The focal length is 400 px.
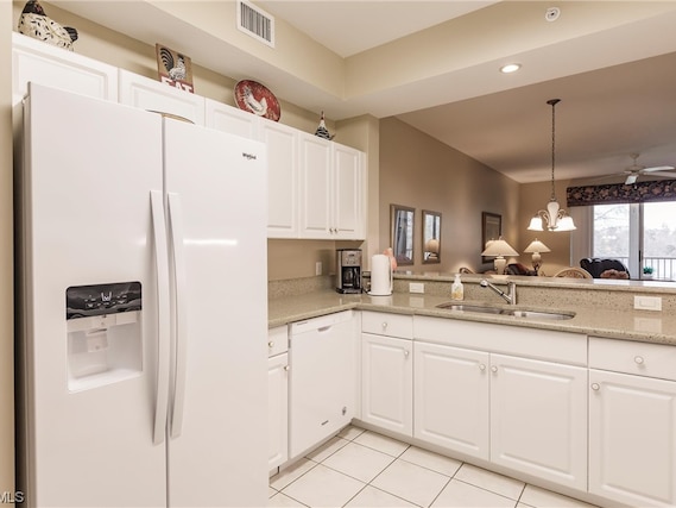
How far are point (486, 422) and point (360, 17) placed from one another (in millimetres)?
2510

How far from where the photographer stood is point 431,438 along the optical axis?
237 centimetres

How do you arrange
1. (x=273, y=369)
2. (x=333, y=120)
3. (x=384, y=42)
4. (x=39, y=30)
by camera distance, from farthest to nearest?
1. (x=333, y=120)
2. (x=384, y=42)
3. (x=273, y=369)
4. (x=39, y=30)

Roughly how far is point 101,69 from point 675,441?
2872 millimetres

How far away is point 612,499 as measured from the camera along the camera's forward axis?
6.12 ft

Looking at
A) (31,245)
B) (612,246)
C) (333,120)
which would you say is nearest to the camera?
(31,245)

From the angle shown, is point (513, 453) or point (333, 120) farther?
point (333, 120)

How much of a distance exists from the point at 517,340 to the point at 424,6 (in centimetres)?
199

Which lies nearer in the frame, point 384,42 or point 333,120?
point 384,42

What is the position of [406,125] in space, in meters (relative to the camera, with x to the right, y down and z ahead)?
(0.75, -1.41, 4.46)

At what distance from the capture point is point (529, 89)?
12.0 feet

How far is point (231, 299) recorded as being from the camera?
154cm

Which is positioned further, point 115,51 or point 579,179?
point 579,179

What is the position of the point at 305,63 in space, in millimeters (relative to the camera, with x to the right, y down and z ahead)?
(-219, -1288, 2727)

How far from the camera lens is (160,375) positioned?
127cm

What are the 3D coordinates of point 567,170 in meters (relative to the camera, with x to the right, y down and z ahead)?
(4.13, -1.50, 7.42)

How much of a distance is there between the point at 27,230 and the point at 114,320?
344mm

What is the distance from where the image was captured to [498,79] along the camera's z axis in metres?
2.69

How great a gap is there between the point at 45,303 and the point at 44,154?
1.32 feet

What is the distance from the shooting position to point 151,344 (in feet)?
4.21

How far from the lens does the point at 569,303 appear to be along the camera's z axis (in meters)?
2.51

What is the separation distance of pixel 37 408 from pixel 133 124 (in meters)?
0.86

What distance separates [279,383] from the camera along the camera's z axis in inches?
82.2
